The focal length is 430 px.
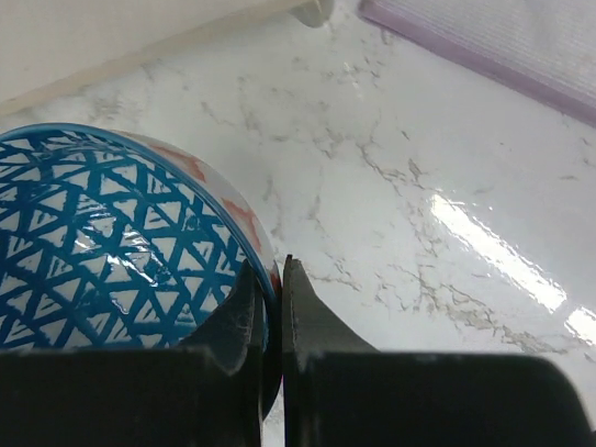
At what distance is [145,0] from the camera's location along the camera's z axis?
8.91 inches

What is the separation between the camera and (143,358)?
3.4 cm

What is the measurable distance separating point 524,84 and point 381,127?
8.2 cm

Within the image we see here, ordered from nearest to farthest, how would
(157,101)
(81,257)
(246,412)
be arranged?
(246,412) < (81,257) < (157,101)

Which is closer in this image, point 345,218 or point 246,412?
point 246,412

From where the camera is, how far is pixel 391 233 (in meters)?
0.268

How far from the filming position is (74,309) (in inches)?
6.60

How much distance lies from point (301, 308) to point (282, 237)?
0.610 ft

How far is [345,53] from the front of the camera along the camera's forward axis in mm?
267

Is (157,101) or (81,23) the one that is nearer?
(81,23)

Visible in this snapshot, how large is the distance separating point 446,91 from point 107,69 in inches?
7.87

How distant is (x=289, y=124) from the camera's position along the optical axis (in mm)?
278

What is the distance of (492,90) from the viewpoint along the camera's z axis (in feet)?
0.819

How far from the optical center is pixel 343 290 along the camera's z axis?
0.278m

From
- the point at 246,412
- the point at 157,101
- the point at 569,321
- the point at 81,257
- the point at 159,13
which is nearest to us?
the point at 246,412

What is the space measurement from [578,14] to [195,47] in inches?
9.09

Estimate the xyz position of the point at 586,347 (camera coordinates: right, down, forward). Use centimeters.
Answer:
(16.2, 7.0, 24.8)

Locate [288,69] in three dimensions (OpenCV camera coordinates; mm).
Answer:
(-6, -100, 276)

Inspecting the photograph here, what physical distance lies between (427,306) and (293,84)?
0.164 metres

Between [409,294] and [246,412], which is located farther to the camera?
[409,294]

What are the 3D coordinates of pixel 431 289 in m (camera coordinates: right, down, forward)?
(0.081, 0.040, 0.265)

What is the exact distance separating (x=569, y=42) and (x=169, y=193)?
0.754ft

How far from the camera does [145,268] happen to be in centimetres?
17.2
